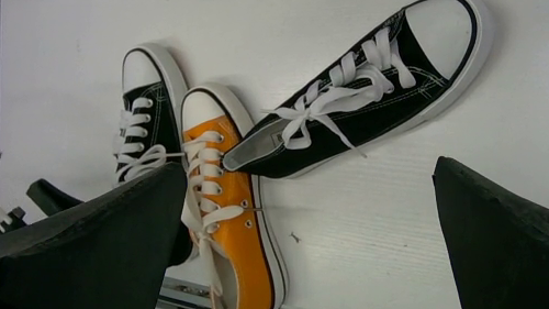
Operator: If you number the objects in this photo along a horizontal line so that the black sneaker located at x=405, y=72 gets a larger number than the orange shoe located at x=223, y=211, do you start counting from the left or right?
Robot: left
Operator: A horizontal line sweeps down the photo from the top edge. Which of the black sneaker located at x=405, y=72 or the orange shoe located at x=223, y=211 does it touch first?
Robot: the black sneaker
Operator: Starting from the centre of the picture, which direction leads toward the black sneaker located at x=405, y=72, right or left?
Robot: right
